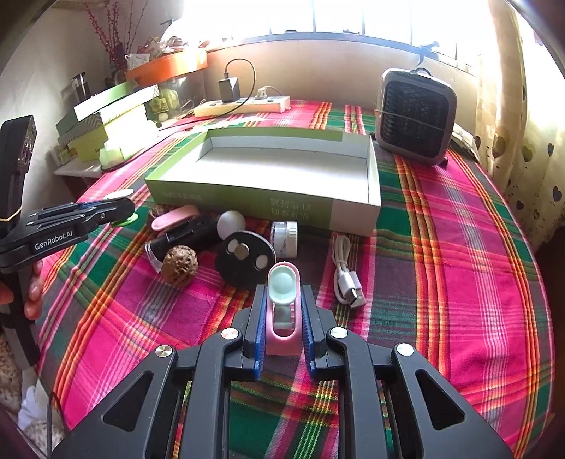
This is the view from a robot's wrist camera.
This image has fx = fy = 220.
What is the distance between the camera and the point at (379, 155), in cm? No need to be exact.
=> The point at (379, 155) sits about 28 cm away.
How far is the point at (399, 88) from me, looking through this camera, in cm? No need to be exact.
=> 21 cm or so.
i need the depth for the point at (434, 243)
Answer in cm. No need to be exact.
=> About 17 cm from the camera.
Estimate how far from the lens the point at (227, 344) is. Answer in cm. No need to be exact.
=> Depth: 7 cm.
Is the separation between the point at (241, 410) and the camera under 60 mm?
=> no
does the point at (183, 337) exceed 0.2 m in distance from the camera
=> no
